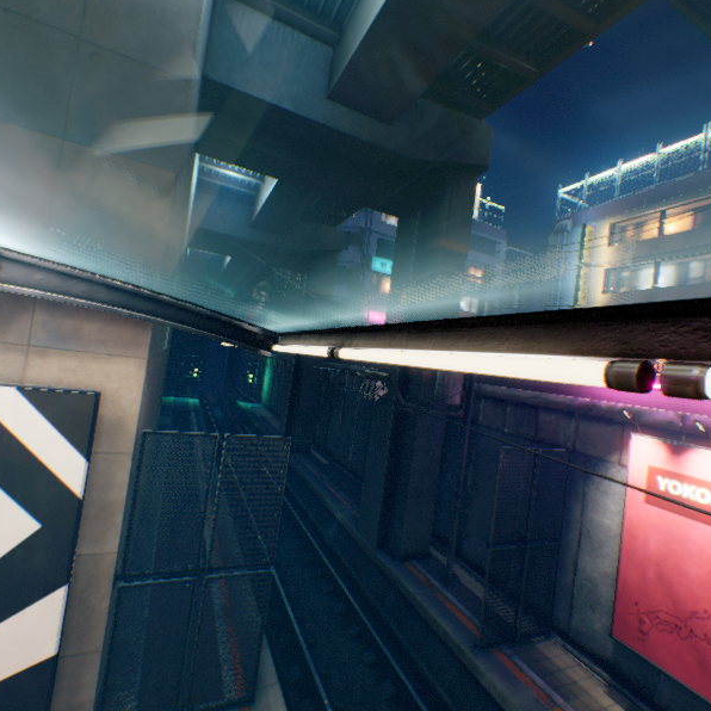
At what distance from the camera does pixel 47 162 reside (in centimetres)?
536

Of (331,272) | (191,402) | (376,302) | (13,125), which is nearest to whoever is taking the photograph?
(13,125)

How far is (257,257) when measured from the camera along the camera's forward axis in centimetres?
2493

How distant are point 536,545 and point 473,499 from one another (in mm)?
3513

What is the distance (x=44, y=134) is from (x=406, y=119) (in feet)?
32.5

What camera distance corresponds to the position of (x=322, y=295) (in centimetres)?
2604

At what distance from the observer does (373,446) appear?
14683 mm

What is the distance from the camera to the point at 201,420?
31.9 m

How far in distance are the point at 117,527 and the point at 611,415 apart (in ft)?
34.7

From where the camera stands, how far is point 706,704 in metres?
7.42

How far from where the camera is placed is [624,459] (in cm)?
918

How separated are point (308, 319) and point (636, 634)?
855 inches

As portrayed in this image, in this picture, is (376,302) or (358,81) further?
(376,302)

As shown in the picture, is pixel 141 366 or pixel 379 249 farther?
pixel 379 249

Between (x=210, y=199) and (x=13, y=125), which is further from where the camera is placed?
(x=210, y=199)

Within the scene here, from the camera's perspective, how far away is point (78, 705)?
19.0 feet

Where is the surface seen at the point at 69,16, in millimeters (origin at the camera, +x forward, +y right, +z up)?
(5391, -4143, 4925)

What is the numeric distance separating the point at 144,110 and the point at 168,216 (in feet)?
5.35

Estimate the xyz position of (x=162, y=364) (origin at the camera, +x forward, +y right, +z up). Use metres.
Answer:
(12.00, -6.09, -0.26)

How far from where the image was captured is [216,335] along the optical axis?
4.90 meters

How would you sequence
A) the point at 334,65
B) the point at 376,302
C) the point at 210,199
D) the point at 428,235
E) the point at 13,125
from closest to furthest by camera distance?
the point at 13,125, the point at 334,65, the point at 428,235, the point at 210,199, the point at 376,302

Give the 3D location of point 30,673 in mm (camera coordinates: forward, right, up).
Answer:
(4834, -4085, -3984)

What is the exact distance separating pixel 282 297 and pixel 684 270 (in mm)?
34170
